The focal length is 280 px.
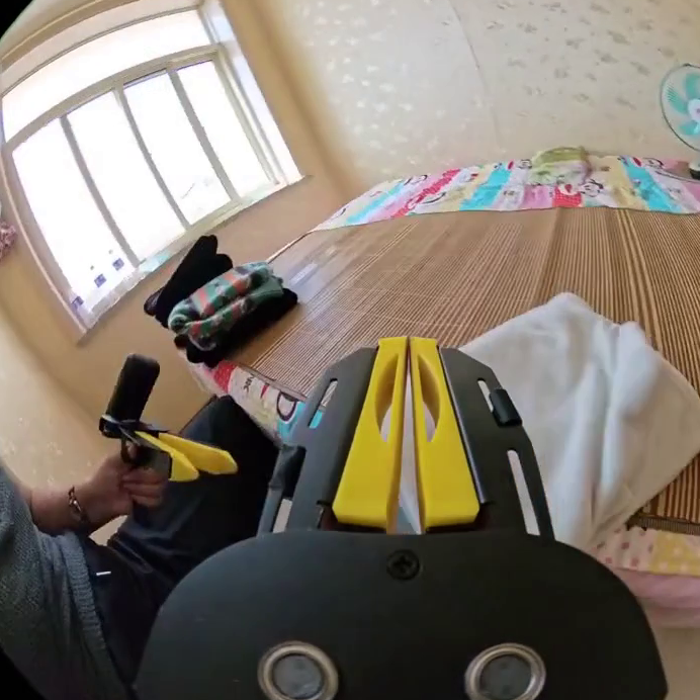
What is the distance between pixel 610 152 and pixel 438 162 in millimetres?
1116

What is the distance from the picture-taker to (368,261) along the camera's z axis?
0.917 meters

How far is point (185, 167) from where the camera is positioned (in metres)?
1.710

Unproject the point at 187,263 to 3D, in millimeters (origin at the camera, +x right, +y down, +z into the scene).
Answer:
(-603, -305, 941)

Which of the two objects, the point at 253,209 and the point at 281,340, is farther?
the point at 253,209

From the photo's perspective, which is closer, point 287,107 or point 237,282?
point 237,282

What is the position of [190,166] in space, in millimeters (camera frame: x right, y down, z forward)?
(-1262, -1338, 1734)

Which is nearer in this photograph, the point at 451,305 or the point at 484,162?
the point at 451,305

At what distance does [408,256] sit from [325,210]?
176.0 cm

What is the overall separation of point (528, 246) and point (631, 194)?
1.860 ft

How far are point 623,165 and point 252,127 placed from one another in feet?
8.667

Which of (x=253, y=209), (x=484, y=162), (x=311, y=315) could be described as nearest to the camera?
(x=311, y=315)

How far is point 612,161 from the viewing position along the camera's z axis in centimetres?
80.8

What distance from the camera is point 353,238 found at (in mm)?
1194

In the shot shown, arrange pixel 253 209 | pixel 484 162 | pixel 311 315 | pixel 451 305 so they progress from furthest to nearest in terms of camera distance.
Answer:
pixel 253 209
pixel 484 162
pixel 311 315
pixel 451 305

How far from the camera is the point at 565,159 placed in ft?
2.890

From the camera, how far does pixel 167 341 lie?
5.685 feet

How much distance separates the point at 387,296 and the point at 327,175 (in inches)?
82.74

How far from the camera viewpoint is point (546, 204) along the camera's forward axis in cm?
73.4

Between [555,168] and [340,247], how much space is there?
106.1cm

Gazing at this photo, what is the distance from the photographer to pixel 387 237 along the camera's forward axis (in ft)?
3.366

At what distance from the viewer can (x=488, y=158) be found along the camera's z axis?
4.542 feet

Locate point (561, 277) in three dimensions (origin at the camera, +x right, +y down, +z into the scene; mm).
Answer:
(431, -152, 466)
